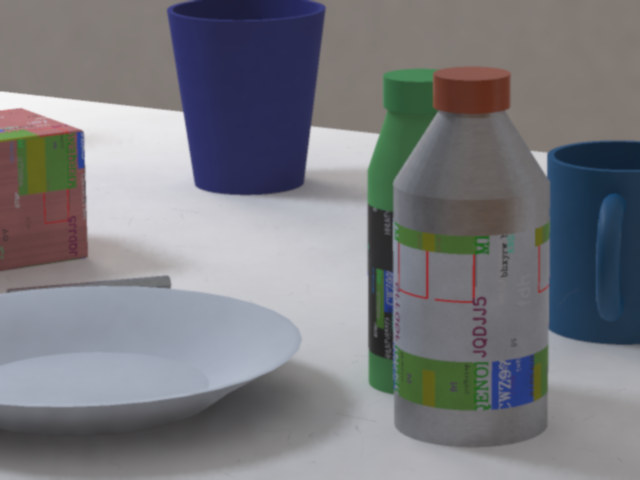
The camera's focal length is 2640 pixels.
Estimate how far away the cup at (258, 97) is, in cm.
144.9
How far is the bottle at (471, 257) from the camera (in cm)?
102.4
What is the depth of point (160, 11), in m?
4.025
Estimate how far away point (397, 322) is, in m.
1.037
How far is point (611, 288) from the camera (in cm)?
112.1
